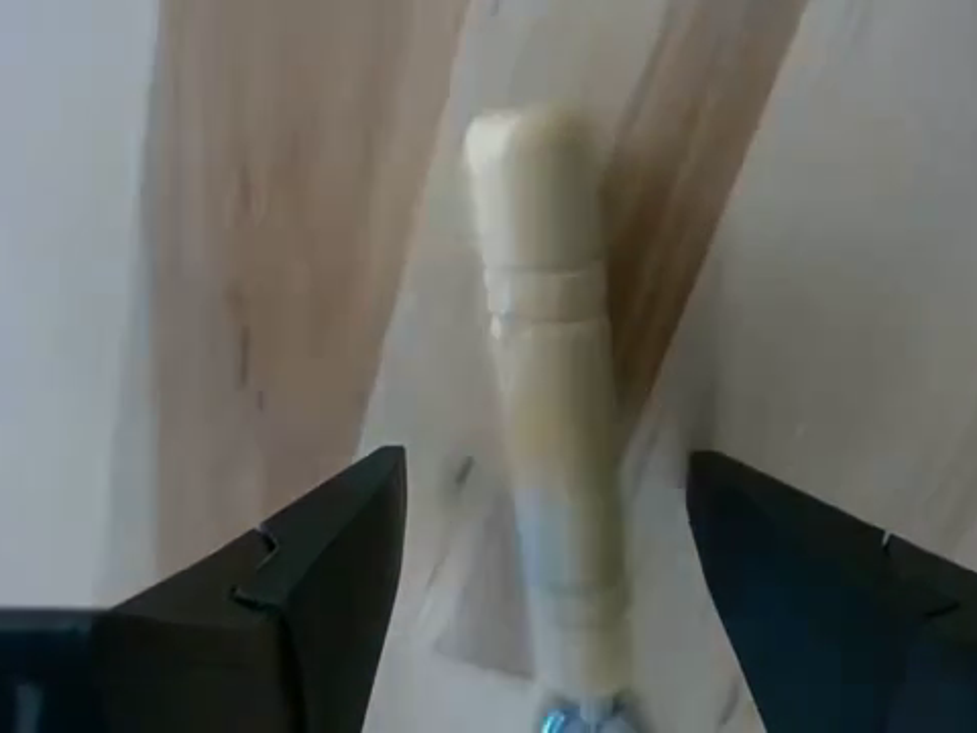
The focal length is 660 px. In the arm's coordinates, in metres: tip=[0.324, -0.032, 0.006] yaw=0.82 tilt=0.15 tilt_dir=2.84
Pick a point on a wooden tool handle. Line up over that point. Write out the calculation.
Wooden tool handle: pixel (526, 145)
Where the gripper would land: (548, 488)
Gap right in the image ~ -0.004 m
Gap up in the image ~ 0.052 m
Image right, in the arm's axes = (cos(yaw), sin(yaw)) = (cos(0.82), sin(0.82)) = (0.682, 0.731)
Image up, in the arm's axes = (-sin(yaw), cos(yaw)) = (-0.731, 0.682)
Move = gap right * image right + gap up * image up = -0.004 * (0.682, 0.731) + 0.052 * (-0.731, 0.682) = (-0.041, 0.033) m
New position = tip + move = (0.324, -0.032) + (-0.041, 0.033) = (0.283, 0.001) m
Length of the move = sqrt((-0.041)**2 + 0.033**2) = 0.053 m
Lined up before the move (within 0.02 m)? 0.053 >= 0.02, so no
